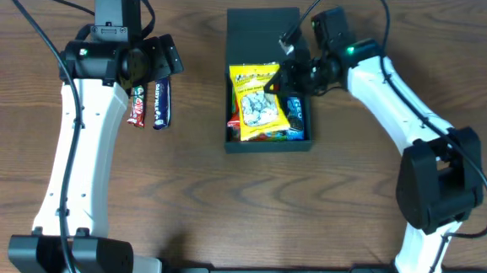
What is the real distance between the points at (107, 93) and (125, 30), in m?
0.11
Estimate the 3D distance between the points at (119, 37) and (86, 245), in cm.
27.4
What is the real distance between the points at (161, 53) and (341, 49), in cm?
29.7
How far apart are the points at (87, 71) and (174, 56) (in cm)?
22.5
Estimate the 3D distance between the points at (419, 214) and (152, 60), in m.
0.47
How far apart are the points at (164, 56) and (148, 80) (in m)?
0.05
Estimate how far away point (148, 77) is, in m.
0.65
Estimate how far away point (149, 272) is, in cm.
63.7
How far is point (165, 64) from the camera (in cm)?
64.8
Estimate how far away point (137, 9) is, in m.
0.55
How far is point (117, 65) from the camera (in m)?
0.46
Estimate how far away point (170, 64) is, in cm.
66.8
